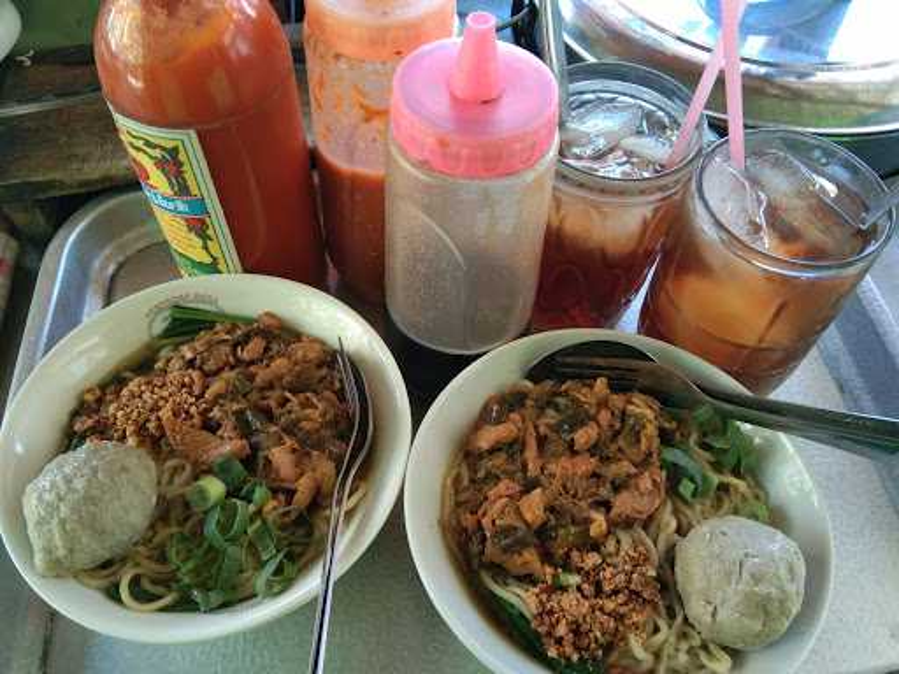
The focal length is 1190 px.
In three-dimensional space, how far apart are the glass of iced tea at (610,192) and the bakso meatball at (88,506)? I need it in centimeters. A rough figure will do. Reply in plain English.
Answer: The segment joining the glass of iced tea at (610,192) and the bakso meatball at (88,506) has a length of 24 centimeters.
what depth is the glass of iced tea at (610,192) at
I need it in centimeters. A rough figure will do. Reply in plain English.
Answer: The depth at the glass of iced tea at (610,192) is 50 centimeters.
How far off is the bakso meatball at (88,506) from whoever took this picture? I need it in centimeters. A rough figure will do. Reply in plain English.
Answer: The estimated depth of the bakso meatball at (88,506) from the camera is 44 centimeters.
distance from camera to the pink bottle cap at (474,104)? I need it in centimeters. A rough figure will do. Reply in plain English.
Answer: The depth of the pink bottle cap at (474,104) is 44 centimeters.
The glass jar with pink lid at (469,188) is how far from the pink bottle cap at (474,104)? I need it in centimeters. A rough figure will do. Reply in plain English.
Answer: distance from the pink bottle cap at (474,104) to the glass jar with pink lid at (469,188) is roughly 3 centimeters
